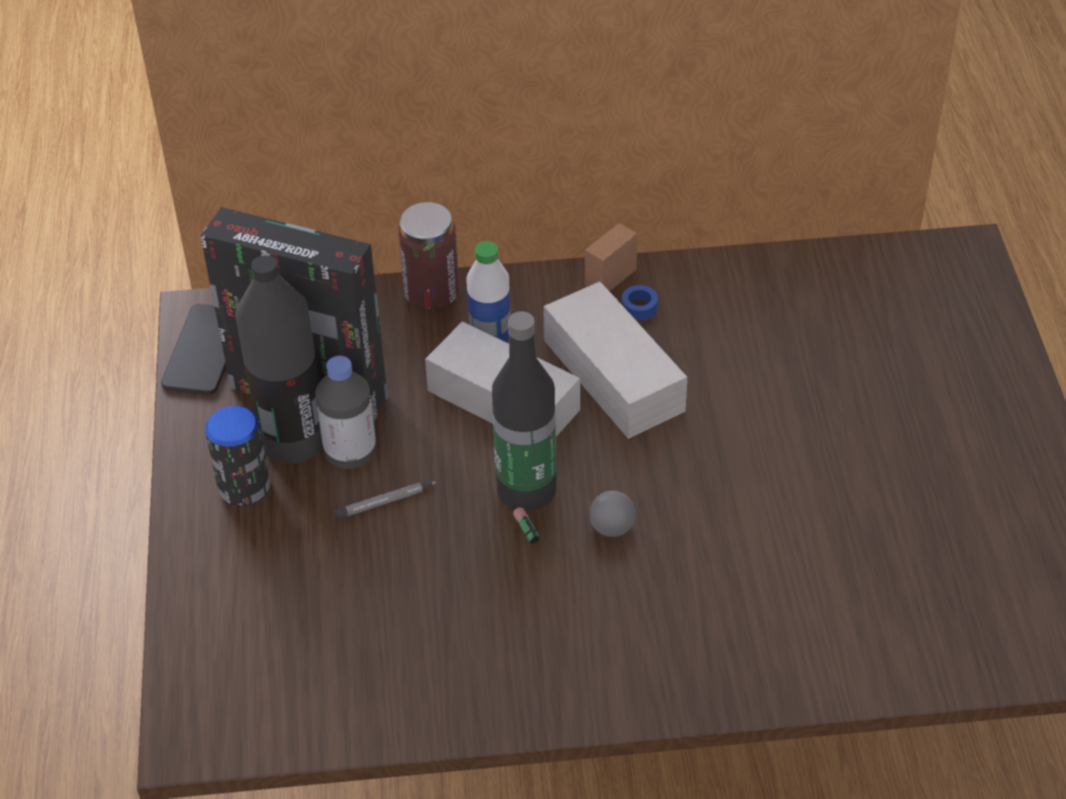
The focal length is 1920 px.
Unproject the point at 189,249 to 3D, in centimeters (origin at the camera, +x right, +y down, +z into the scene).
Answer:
(-55.1, -24.0, 307.3)

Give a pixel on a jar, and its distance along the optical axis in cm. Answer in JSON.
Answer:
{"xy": [428, 256], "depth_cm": 256.4}

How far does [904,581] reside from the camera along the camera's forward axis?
7.599 ft

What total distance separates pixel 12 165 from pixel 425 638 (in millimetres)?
2063

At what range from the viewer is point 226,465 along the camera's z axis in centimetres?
235.4

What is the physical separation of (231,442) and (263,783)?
420mm

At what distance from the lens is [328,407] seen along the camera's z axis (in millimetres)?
2375

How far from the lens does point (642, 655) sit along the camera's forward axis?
2.251 meters

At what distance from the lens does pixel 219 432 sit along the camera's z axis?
2.336 m

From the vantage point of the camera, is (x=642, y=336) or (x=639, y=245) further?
(x=639, y=245)

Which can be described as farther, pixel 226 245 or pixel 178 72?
pixel 178 72

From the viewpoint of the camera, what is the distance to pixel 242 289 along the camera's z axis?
2.393 metres

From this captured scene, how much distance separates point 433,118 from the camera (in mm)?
2925

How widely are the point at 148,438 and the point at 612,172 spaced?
39.32 inches

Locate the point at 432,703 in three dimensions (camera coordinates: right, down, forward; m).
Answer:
(-0.116, 0.351, 2.211)

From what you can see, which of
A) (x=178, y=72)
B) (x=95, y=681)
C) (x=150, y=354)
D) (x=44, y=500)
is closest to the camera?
(x=178, y=72)

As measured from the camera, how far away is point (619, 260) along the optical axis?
2640 millimetres

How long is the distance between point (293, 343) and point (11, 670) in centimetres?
108.6
